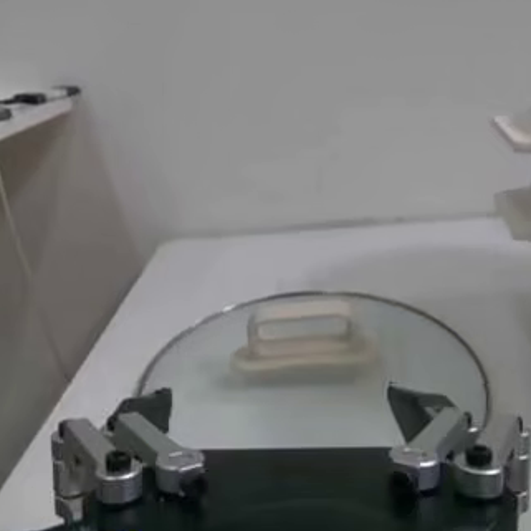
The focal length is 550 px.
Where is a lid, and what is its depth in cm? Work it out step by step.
Position in the image: (278, 371)
Endpoints: (146, 370), (482, 370)
Size in the image = 482 - 146 = 336 px
True size: about 28.4 cm
Distance = focal length * true size / size in the image = 550 * 28.4 / 336 = 46.5 cm
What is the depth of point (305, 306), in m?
0.429
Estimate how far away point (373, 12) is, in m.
0.634
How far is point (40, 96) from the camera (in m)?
0.669
